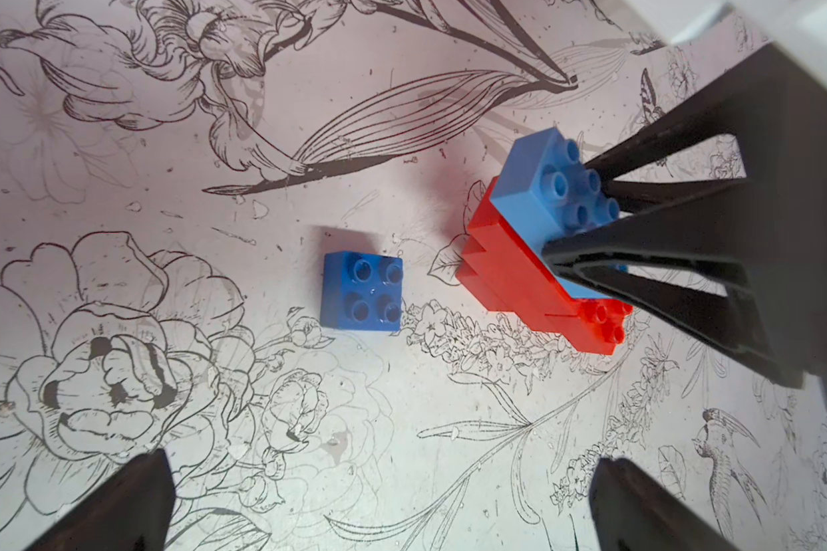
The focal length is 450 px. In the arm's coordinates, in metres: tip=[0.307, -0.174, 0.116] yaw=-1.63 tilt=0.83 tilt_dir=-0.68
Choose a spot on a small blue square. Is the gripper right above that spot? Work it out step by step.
Small blue square: at (360, 291)
Where the gripper would land: (247, 403)
Offset right in the picture ≈ 0.041 m
Offset up in the picture ≈ 0.042 m
Picture right, in the arm's axes = (cos(yaw), sin(yaw)) = (cos(-1.63), sin(-1.63)) = (-0.059, -0.998)
Picture up, in the arm's axes = (-sin(yaw), cos(yaw)) = (0.998, -0.059)
Move = offset right × picture right + offset up × picture up = 0.041 × (-0.059, -0.998) + 0.042 × (0.998, -0.059) = (0.039, -0.043) m
New position = tip + move = (0.307, -0.174) + (0.039, -0.043) = (0.346, -0.217) m
Length of the move = √(0.039² + (-0.043)²) = 0.058 m
Lined up (within 0.02 m)? 0.058 ≥ 0.02, so no
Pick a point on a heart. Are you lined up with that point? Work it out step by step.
Heart: at (519, 280)
Where the gripper would land: (247, 403)
Offset right in the picture ≈ 0.113 m
Offset up in the picture ≈ 0.048 m
Picture right, in the arm's axes = (cos(yaw), sin(yaw)) = (cos(-1.63), sin(-1.63)) = (-0.059, -0.998)
Picture up, in the arm's axes = (-sin(yaw), cos(yaw)) = (0.998, -0.059)
Move = offset right × picture right + offset up × picture up = 0.113 × (-0.059, -0.998) + 0.048 × (0.998, -0.059) = (0.041, -0.116) m
New position = tip + move = (0.307, -0.174) + (0.041, -0.116) = (0.348, -0.290) m
Length of the move = √(0.041² + (-0.116)²) = 0.123 m
Lined up (within 0.02 m)? 0.123 ≥ 0.02, so no
